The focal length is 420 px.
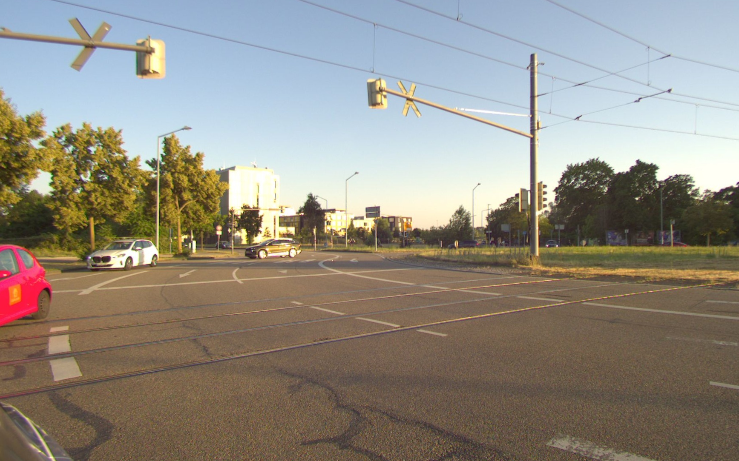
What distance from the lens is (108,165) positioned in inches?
1149

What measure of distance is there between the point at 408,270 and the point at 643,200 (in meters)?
76.8

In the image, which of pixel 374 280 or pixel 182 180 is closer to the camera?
pixel 374 280

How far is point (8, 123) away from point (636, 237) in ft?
290

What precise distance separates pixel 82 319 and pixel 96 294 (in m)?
4.68

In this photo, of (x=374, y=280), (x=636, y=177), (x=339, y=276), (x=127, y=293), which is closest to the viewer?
(x=127, y=293)

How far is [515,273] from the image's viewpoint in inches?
599

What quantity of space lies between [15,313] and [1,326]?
0.90 feet

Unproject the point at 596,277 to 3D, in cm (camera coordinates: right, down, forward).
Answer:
(714, 145, 1321)

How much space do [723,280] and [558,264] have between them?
6.41 m

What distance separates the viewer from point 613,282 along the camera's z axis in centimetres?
1208

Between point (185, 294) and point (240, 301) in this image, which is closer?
point (240, 301)

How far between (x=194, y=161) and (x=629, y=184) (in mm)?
73127

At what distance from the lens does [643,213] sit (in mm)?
73078

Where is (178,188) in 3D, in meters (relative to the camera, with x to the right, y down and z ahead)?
(-16.48, -3.51, 37.05)

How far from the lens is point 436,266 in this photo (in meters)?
20.1

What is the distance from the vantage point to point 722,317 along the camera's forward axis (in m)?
7.04

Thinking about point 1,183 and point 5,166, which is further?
point 1,183

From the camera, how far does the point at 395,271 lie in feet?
60.0

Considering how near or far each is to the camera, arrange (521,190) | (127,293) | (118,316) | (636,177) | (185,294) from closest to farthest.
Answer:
(118,316) → (185,294) → (127,293) → (521,190) → (636,177)

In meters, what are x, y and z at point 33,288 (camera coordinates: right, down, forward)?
(-6.08, 1.03, 7.83)

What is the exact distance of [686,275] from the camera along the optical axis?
1337cm

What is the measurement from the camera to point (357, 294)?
1078 cm
